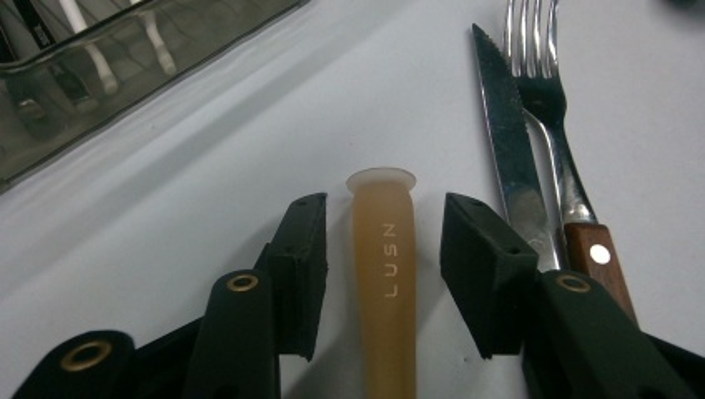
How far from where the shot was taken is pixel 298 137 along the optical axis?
12.9 centimetres

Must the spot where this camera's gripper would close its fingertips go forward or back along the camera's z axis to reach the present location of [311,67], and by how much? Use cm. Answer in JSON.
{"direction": "forward", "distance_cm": 2.9}

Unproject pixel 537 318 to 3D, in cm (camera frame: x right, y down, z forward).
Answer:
(3.4, 2.2, 6.5)

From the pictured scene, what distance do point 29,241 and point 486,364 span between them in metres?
0.141

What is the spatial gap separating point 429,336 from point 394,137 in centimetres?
6.9

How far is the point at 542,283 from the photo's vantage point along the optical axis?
66mm

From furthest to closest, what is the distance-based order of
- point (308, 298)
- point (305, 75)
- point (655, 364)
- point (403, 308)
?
point (305, 75), point (403, 308), point (308, 298), point (655, 364)

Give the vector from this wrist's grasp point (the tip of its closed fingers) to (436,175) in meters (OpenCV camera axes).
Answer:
(0.020, -0.016, 0.013)

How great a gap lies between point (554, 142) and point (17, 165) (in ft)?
0.580

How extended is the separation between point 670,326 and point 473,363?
0.065 m

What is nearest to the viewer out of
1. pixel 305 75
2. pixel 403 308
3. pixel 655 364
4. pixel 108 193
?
pixel 655 364

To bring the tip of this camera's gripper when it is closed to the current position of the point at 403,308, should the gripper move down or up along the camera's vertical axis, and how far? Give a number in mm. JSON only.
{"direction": "down", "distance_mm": 22}

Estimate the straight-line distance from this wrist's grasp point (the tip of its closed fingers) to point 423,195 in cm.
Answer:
2.0

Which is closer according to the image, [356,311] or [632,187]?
[356,311]

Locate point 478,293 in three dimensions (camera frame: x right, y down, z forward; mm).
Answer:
(26, 20, 76)

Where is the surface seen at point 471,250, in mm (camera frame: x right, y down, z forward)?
(26, 11, 79)

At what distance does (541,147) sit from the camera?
0.437ft

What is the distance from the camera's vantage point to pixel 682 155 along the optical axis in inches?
5.44

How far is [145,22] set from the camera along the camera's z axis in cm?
10.8

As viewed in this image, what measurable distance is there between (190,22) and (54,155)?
0.203 feet

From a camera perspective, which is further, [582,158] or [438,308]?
[582,158]

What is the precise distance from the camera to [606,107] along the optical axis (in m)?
0.145

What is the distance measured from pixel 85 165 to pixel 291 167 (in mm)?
68

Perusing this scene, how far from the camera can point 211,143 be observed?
0.126m

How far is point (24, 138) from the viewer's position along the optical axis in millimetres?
105

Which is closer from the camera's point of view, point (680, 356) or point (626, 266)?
point (680, 356)

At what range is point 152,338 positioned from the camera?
0.100m
